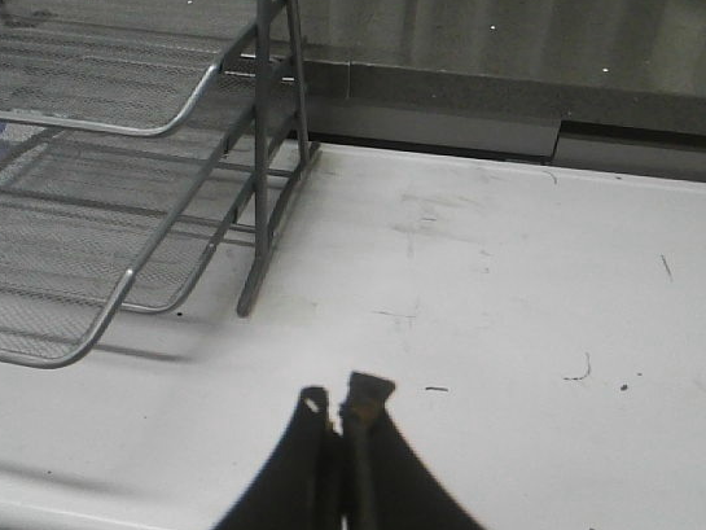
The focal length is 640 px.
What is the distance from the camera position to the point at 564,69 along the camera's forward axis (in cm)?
65.8

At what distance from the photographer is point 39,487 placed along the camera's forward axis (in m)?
0.361

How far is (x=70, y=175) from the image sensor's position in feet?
1.965

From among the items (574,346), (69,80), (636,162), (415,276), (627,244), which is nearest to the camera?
(69,80)

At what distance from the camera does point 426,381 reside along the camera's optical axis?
1.454ft

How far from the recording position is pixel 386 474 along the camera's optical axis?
0.269ft

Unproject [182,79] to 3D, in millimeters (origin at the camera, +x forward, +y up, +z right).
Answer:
(428, 125, -116)

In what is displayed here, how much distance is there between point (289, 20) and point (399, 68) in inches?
6.25

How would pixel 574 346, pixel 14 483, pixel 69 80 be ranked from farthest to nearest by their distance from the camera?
pixel 574 346, pixel 69 80, pixel 14 483

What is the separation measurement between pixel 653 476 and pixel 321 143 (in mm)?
462

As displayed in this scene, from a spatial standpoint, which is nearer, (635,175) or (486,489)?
(486,489)

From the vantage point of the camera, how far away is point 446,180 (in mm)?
662

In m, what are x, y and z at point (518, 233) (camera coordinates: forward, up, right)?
(0.592, 0.029, 0.152)

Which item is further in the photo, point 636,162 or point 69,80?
point 636,162

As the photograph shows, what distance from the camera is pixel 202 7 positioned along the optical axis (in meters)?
0.565

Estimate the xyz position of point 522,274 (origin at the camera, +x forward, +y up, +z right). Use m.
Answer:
(0.546, -0.008, 0.143)

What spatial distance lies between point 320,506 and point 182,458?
0.332 metres

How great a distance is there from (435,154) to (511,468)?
1.297 feet

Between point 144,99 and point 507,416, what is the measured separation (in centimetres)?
31.6

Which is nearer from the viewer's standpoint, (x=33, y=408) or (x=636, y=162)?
(x=33, y=408)

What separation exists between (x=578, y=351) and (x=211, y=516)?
11.09 inches

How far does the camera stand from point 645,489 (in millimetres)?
387

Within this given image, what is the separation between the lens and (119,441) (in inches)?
15.32
